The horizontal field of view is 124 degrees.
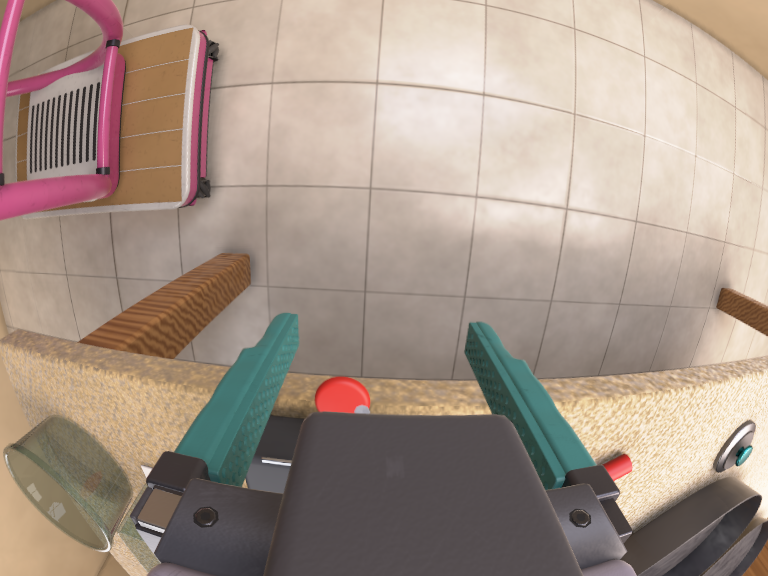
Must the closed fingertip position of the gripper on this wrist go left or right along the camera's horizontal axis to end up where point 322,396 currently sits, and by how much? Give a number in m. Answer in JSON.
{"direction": "left", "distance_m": 0.038}

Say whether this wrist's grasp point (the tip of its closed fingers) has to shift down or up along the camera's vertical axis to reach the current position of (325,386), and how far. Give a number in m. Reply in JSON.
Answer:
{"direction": "down", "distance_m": 0.039}

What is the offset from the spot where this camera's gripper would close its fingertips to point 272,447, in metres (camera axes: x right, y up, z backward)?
(-0.086, -0.101, -0.077)

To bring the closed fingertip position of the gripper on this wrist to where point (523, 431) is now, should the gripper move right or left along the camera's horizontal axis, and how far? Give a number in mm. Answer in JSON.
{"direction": "right", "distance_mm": 42}

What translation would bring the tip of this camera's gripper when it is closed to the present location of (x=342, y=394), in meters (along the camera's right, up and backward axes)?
(-0.026, -0.044, -0.046)

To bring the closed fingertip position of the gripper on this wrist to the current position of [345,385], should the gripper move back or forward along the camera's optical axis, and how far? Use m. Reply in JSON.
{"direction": "forward", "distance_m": 0.044}

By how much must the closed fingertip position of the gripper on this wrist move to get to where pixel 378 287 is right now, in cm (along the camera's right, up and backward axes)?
(-1.6, 2.3, -87.3)

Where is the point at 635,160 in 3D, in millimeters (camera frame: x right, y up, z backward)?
(839, 425, -920)

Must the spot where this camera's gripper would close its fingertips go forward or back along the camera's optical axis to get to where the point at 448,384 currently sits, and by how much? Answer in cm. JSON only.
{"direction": "forward", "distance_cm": 15.5}

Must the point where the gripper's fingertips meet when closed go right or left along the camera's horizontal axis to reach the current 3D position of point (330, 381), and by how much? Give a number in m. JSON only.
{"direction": "left", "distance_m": 0.033}

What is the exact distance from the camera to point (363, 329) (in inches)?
42.57

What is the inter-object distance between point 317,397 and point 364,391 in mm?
30

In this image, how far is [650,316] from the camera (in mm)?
1097

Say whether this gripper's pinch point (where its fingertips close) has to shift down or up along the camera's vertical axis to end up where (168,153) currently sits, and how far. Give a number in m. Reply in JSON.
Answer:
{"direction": "up", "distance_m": 0.356}

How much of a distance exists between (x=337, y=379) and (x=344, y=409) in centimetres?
2.2

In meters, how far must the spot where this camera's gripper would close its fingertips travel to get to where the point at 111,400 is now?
0.33

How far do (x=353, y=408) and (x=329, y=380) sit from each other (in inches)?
0.96

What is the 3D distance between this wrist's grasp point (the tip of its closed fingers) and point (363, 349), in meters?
0.95

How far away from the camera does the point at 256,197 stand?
95.0cm

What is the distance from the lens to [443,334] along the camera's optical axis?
1.09 metres
